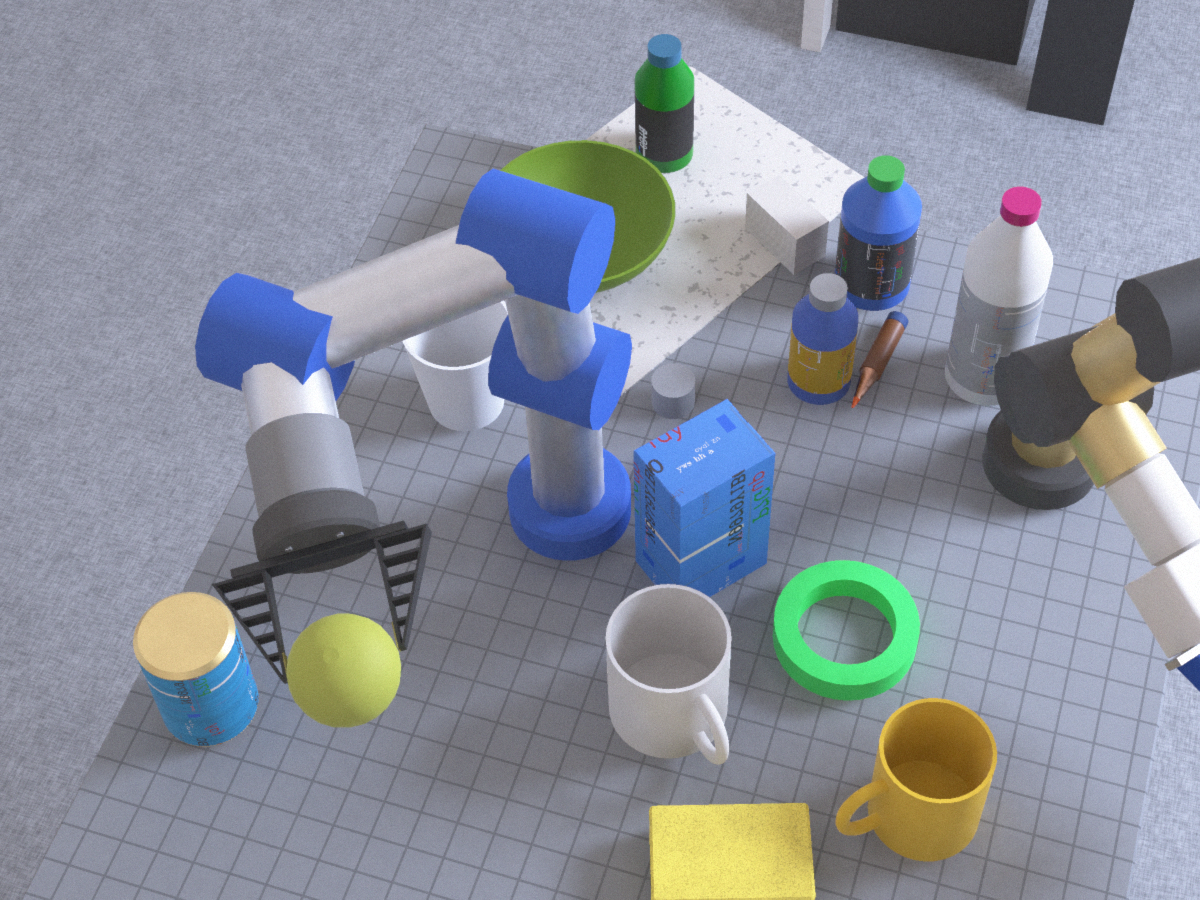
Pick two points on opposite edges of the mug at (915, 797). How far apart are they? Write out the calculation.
True size ≈ 11.8 cm
Edges: (895, 851), (951, 701)
Size in the image = sqrt((951 - 895)^2 + (851 - 701)^2) = 160 px
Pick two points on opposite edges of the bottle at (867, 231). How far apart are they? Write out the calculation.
True size ≈ 6.6 cm
Edges: (839, 228), (917, 237)
Size in the image = sqrt((917 - 839)^2 + (237 - 228)^2) = 79 px
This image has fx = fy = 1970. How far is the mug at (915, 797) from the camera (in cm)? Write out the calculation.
Depth = focal length * true size / size in the image = 1970 * 11.8 / 160 = 145.3 cm
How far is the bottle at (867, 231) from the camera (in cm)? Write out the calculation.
Depth = focal length * true size / size in the image = 1970 * 6.6 / 79 = 164.6 cm
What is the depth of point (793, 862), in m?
1.38
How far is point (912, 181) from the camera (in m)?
3.04
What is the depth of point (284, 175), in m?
3.08
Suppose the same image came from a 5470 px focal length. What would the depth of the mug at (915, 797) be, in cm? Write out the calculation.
Depth = focal length * true size / size in the image = 5470 * 11.8 / 160 = 403.4 cm
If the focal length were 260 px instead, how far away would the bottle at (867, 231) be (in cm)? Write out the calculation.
Depth = focal length * true size / size in the image = 260 * 6.6 / 79 = 21.7 cm
